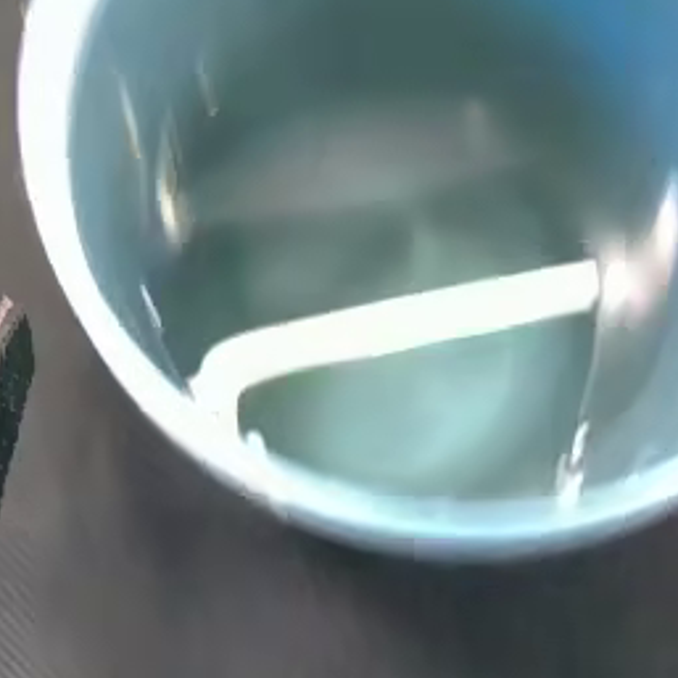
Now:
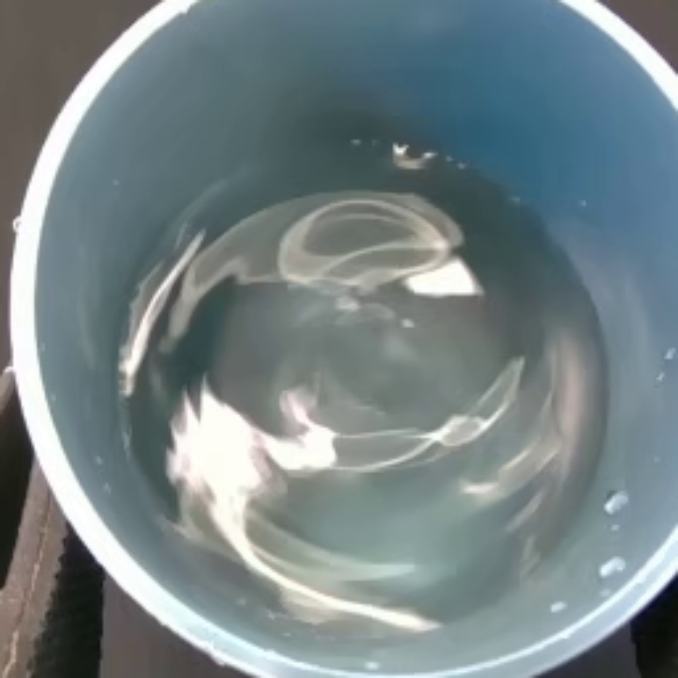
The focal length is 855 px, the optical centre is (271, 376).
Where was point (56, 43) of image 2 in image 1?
out of view
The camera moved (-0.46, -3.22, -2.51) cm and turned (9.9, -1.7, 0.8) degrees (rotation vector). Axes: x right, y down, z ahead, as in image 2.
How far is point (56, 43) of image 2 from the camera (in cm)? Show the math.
Match in image 1: out of view, so can't triangulate
Depth ≈ 25.8 cm
